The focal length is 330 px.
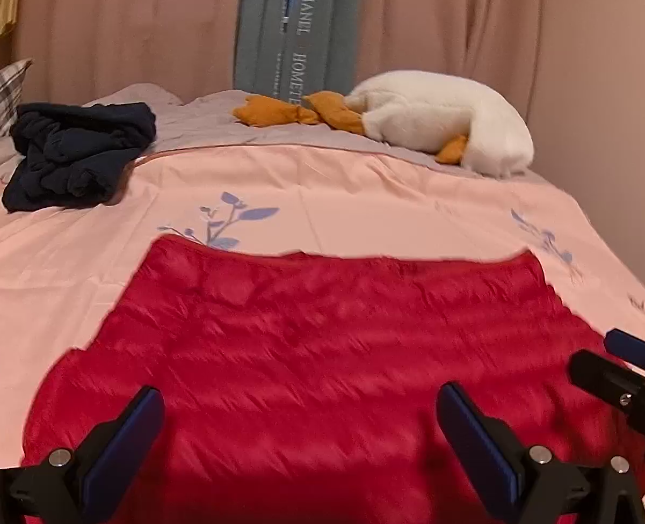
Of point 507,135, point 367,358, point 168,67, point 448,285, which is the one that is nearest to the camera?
point 367,358

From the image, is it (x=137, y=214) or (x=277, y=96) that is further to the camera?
(x=277, y=96)

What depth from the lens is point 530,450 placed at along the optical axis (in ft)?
0.207

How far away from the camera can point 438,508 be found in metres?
0.093

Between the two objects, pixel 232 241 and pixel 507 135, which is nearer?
pixel 232 241

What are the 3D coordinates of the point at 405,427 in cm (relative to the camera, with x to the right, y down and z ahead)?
(3.5, 6.7, 12.0)

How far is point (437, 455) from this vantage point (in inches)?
4.38

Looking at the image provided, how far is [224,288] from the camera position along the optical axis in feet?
0.703

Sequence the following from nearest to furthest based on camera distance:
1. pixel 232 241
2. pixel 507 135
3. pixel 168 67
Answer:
pixel 232 241 → pixel 507 135 → pixel 168 67

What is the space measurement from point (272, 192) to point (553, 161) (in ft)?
4.208

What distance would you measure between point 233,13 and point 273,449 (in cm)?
129.2

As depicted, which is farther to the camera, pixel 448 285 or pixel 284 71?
pixel 284 71

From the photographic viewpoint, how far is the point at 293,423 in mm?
121

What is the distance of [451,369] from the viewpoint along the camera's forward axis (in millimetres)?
147

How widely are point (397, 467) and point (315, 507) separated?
3.5 cm

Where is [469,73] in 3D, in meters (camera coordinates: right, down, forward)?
(0.617, -0.798, 1.122)

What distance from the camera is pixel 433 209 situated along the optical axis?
0.557m

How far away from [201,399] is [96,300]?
21.9cm

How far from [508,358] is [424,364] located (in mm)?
57

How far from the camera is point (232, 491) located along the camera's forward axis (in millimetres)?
97

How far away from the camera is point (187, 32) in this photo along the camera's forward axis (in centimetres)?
93.1

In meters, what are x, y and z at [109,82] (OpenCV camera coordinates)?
(-0.794, -0.720, 0.942)

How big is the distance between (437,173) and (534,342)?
0.485m
